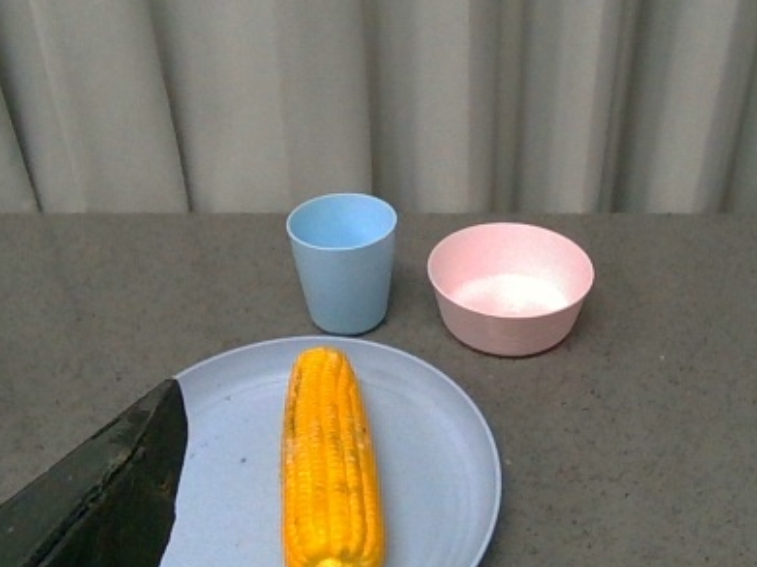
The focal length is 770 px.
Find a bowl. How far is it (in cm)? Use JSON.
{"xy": [512, 283], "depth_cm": 60.7}
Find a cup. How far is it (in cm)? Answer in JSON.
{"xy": [361, 217], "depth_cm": 57.9}
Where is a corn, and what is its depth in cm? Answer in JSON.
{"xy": [332, 496], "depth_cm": 37.3}
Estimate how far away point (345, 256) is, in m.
0.517
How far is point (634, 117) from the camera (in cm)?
70.7
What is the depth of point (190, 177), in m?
0.715
